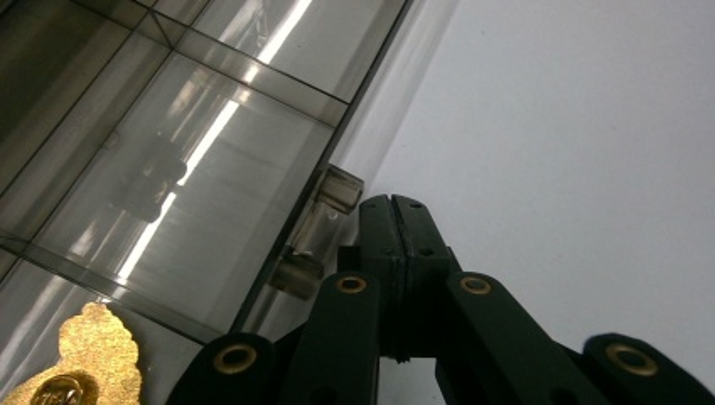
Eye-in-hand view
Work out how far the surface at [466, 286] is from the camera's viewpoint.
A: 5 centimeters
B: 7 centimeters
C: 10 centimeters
B
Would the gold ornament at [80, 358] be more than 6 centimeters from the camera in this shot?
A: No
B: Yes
B
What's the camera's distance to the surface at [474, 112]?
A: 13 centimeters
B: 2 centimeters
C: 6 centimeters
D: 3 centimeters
A
